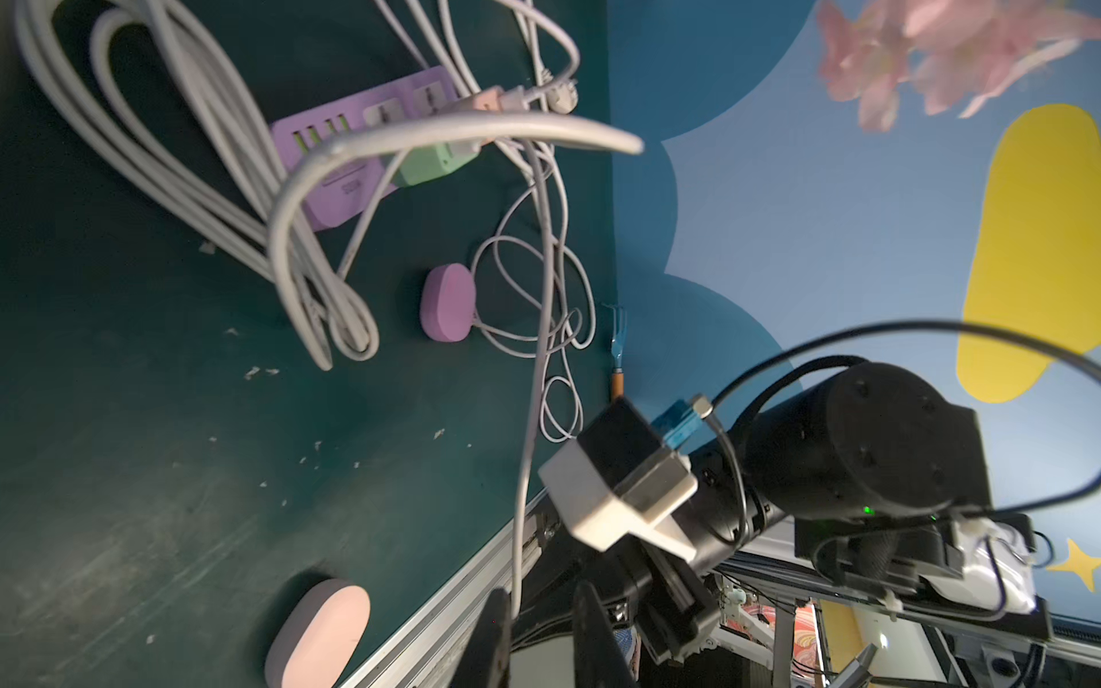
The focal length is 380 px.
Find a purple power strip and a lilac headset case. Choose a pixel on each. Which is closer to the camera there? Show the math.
Purple power strip: at (407, 98), depth: about 25.0 cm
Lilac headset case: at (449, 285), depth: about 30.0 cm
Compare the depths: 25.0 < 30.0
Closer: purple power strip
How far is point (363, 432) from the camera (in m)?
0.264
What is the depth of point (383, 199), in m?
0.271
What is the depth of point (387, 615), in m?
0.288
